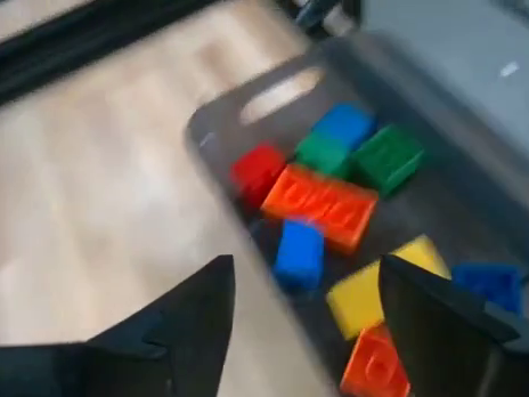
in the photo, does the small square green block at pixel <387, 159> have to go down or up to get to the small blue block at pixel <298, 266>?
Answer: down
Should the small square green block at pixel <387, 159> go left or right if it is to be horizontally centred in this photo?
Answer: left
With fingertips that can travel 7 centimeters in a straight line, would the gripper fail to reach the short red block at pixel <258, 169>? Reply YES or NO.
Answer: YES
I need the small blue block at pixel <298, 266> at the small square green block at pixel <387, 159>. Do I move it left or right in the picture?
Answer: right
